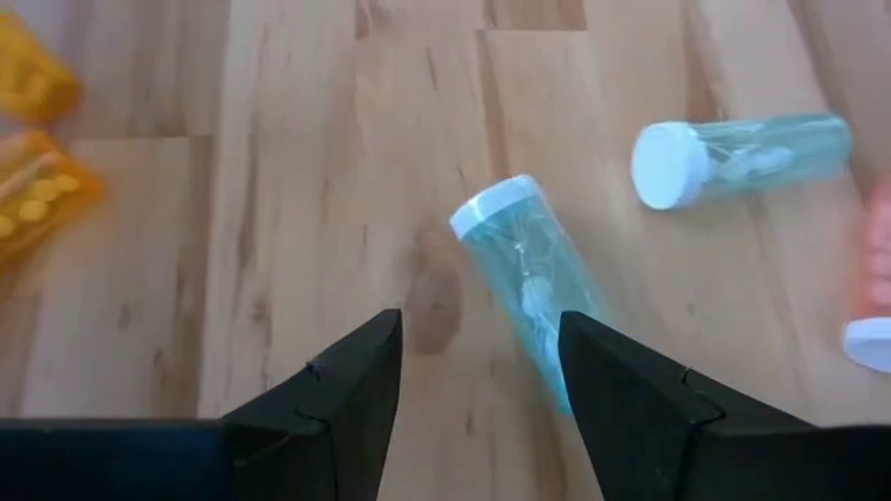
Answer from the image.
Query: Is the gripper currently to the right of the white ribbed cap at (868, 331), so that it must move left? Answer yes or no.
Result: No
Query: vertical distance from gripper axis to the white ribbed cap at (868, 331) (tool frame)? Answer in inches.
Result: down: 0.4
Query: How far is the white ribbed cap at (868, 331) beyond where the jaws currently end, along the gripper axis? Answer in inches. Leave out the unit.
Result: 0.8
